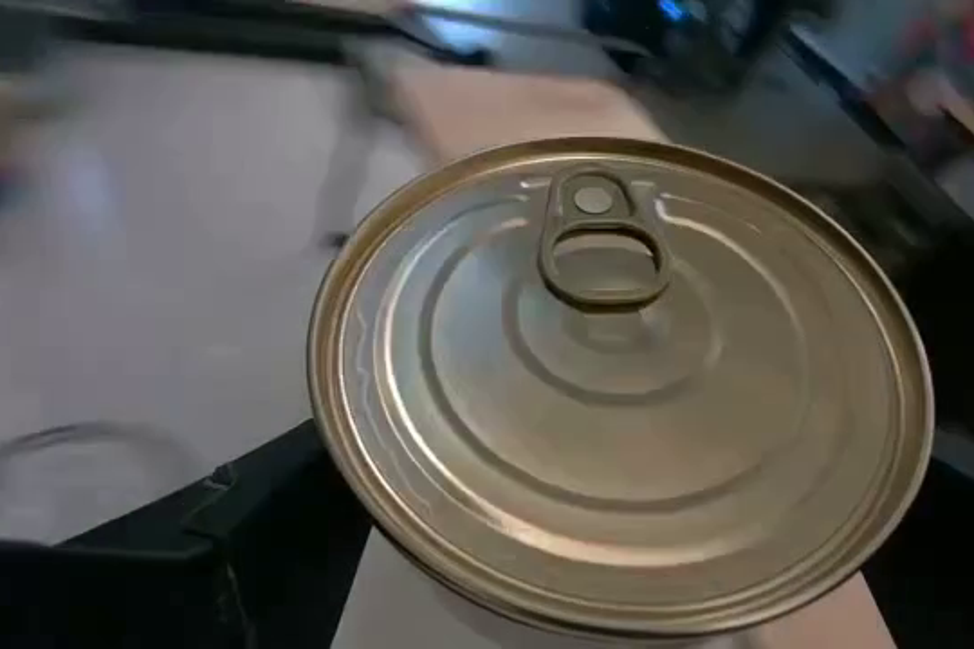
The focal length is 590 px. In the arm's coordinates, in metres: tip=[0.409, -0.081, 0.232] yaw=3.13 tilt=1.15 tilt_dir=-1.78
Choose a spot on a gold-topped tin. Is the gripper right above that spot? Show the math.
Gold-topped tin: pixel (617, 390)
Going straight down, the gripper lands at: (611, 422)
Gap right in the picture ~ -0.014 m
Gap up in the picture ~ -0.013 m, ignoring height (the point only appears above the landing spot because of the viewpoint)
Picture right, in the arm's axes = (cos(yaw), sin(yaw)) = (cos(3.13), sin(3.13)) = (-1.000, 0.012)
Picture up, in the arm's axes = (-sin(yaw), cos(yaw)) = (-0.012, -1.000)
Move = gap right * picture right + gap up * picture up = -0.014 * (-1.000, 0.012) + (-0.013) * (-0.012, -1.000) = (0.014, 0.013) m
Target = tip + move = (0.409, -0.081) + (0.014, 0.013) = (0.423, -0.068) m
Length of the move = sqrt(0.014**2 + 0.013**2) = 0.019 m
Lined up (within 0.02 m)? 0.019 < 0.02, so yes
